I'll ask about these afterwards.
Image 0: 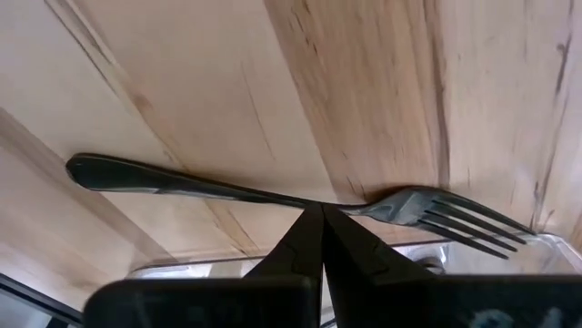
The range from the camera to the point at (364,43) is 7.8 cm.
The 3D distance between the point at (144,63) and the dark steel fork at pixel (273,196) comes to 6.2 cm.
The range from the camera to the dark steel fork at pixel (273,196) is 11.4 cm.
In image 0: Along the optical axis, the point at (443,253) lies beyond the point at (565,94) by 5.7 cm.
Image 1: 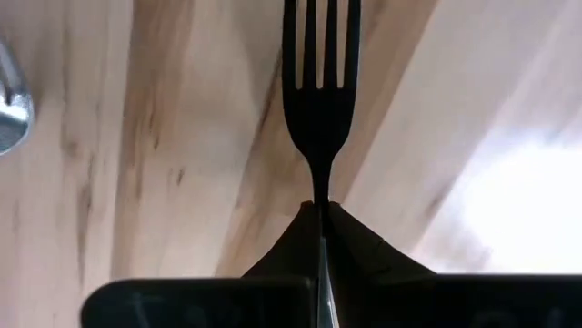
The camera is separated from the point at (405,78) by 10.5 cm.
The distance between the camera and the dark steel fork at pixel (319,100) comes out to 9.4 cm.
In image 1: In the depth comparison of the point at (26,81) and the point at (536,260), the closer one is the point at (26,81).
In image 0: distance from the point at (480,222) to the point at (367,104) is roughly 8.4 cm
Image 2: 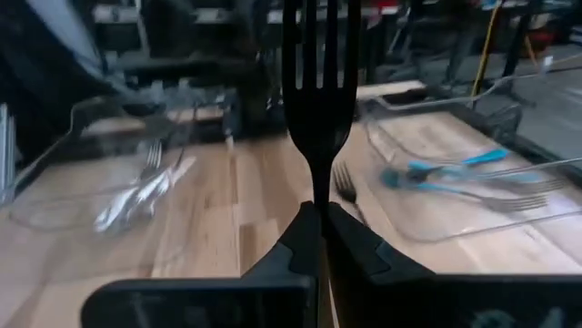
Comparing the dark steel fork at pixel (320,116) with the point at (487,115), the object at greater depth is the point at (487,115).
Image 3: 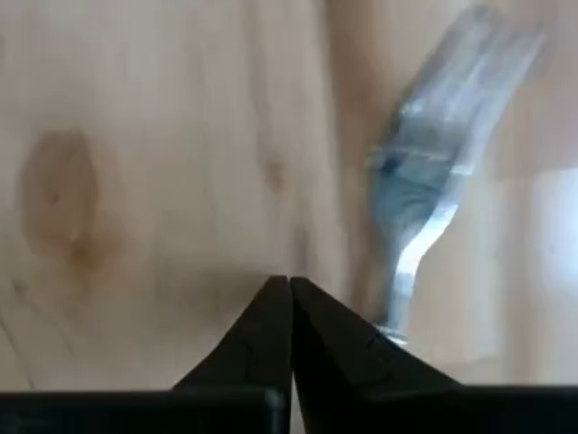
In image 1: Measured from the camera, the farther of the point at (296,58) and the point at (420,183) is the point at (420,183).
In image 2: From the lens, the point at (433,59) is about 284.8 cm away.
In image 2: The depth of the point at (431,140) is 48.6 cm.
